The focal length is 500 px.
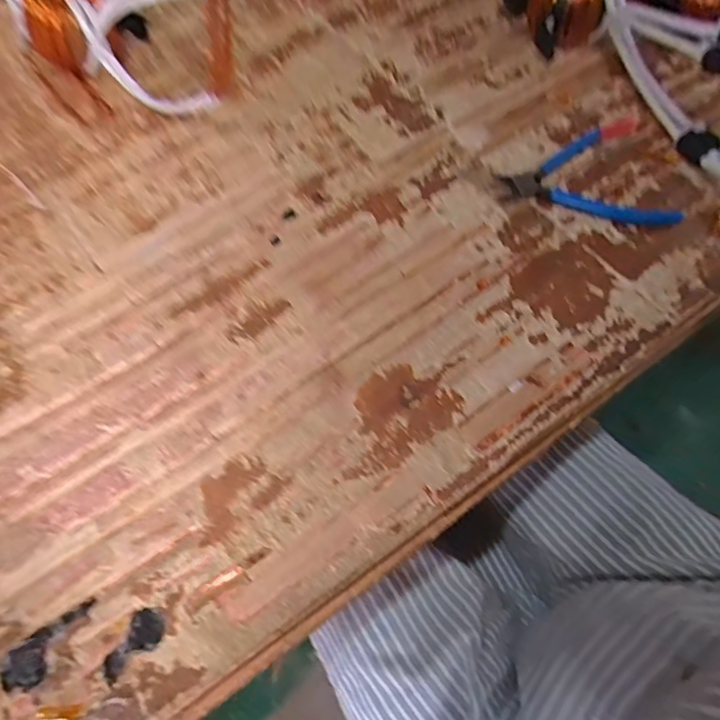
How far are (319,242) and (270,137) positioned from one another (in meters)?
0.143

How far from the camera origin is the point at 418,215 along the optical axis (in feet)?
1.420

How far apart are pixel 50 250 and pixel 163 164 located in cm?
12.9

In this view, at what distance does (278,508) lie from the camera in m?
0.329

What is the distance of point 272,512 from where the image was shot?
328 mm

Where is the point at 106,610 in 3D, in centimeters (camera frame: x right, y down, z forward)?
(-15.4, 15.3, 30.6)

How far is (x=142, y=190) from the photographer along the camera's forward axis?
1.520 feet

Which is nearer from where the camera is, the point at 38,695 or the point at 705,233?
the point at 38,695

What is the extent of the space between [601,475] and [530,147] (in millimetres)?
303

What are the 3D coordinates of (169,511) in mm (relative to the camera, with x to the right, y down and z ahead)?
(-126, 100, 332)

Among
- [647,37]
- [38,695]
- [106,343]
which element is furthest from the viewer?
[647,37]

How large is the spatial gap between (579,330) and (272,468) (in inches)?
9.67

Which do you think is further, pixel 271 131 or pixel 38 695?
pixel 271 131

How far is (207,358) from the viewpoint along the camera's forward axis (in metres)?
0.380

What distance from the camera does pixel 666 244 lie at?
1.319 ft

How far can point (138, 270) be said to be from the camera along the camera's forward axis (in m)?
0.421

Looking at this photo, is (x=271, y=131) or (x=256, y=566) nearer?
(x=256, y=566)

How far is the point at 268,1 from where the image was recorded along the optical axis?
594 millimetres

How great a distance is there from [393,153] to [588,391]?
277 mm

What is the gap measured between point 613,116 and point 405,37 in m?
0.234

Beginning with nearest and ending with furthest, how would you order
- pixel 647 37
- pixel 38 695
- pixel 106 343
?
pixel 38 695 < pixel 106 343 < pixel 647 37

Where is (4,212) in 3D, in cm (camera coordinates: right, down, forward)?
(-32.3, -13.4, 45.7)

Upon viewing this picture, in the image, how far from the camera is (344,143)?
47.8 centimetres
